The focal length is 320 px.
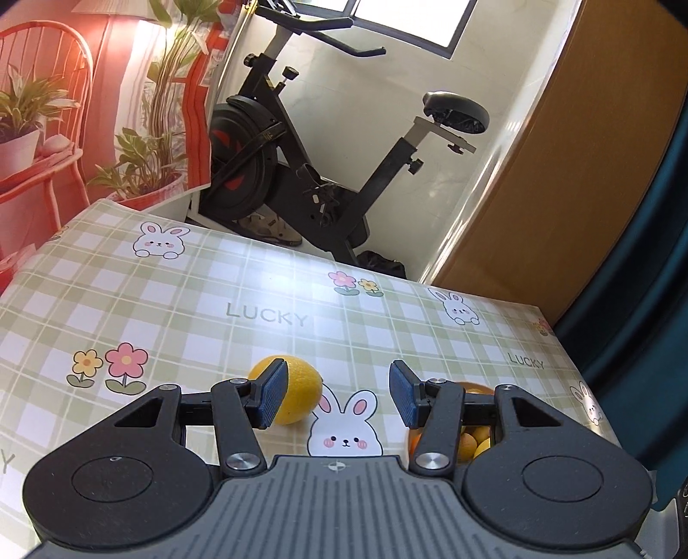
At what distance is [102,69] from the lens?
44.8 cm

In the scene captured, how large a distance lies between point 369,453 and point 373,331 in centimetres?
15.8

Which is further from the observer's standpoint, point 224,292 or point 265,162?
point 265,162

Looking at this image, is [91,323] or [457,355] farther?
[457,355]

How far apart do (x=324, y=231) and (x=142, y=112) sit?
711 mm

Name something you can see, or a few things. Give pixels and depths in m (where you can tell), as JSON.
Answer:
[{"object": "dark teal curtain", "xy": [645, 275]}, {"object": "brown panel", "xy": [559, 194], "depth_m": 0.504}]

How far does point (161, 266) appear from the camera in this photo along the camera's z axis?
332 millimetres

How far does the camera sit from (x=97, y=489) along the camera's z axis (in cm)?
4.1

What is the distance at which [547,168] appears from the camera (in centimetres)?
49.2

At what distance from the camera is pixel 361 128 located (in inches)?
45.67

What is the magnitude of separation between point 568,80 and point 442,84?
0.664 metres

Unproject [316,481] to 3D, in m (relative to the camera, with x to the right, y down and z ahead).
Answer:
(-0.004, 0.037, 0.054)

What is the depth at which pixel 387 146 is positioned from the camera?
117.6 centimetres

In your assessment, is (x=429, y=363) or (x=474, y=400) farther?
(x=429, y=363)

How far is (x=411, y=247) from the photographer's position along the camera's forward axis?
140.8 cm

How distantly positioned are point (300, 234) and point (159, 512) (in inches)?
44.46

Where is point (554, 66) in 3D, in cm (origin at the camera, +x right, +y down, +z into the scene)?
(41.0, -42.3, 39.0)

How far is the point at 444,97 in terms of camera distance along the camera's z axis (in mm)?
663
